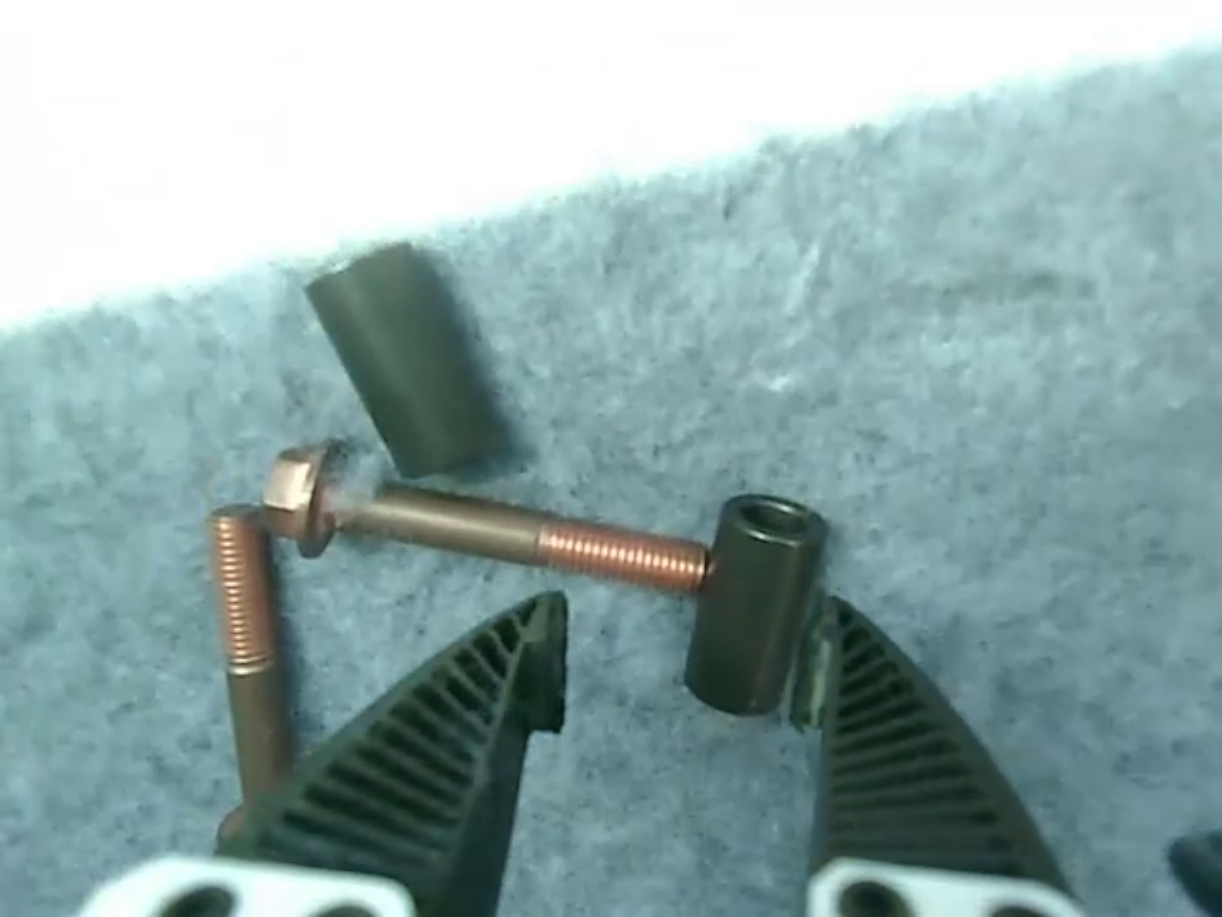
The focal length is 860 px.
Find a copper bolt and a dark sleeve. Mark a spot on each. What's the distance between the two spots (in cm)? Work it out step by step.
Copper bolt: at (518, 532), depth ≈ 14.7 cm
Dark sleeve: at (758, 602), depth ≈ 13.8 cm
Offset across the image ≈ 4.1 cm
Depth offset = 14.7 − 13.8 = 0.9 cm
Distance = √(offset across the image² + depth offset²) = √(4.1² + 0.9²) = 4.2 cm
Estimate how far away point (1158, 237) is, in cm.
12.7
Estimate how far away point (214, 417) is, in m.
0.153
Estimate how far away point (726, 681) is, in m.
0.144
